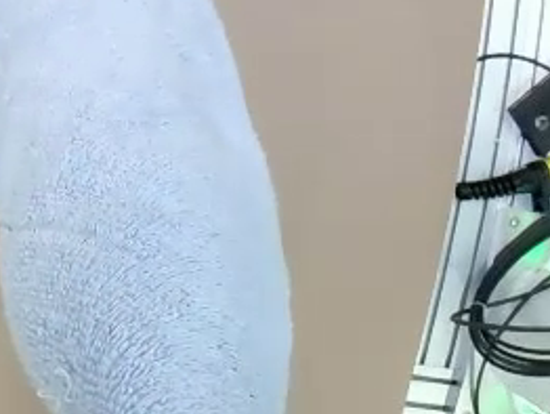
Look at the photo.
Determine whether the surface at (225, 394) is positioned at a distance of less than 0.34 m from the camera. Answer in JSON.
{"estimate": true}
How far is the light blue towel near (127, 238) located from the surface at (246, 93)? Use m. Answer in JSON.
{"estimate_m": 0.431}
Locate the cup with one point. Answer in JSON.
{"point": null}
